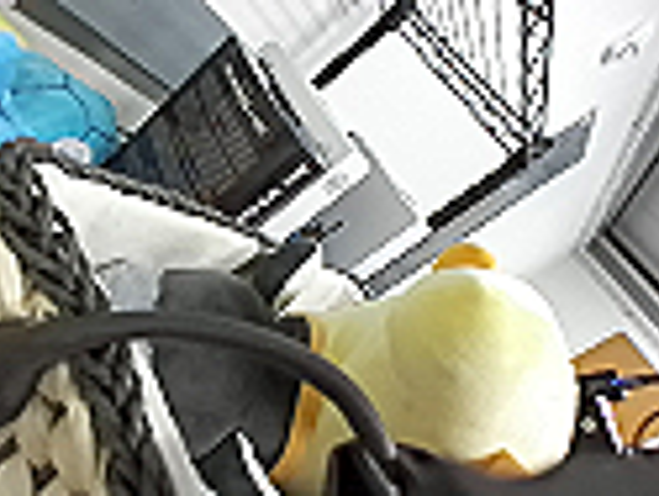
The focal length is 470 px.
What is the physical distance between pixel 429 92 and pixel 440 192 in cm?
61.7

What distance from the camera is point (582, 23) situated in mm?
1204

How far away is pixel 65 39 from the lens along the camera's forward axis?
551mm

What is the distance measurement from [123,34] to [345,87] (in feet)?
1.49

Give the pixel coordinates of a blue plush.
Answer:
(18,113)

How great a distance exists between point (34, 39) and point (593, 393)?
69.5 centimetres

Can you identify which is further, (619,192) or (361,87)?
(619,192)

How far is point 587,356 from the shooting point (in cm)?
438.8

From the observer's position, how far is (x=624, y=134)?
2207 mm

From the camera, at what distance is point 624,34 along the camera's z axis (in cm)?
136.5

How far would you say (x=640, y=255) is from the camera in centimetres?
412.4

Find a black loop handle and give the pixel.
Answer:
(176, 335)

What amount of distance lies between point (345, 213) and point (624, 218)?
398.8cm

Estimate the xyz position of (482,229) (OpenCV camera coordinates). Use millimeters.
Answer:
(754, -90, 2440)

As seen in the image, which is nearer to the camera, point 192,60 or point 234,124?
point 234,124

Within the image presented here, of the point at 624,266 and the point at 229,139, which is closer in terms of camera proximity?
the point at 229,139

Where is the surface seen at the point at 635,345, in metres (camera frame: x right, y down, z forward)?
(2.525, 0.815, 4.149)

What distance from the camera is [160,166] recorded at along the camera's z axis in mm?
461

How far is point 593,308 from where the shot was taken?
14.619ft
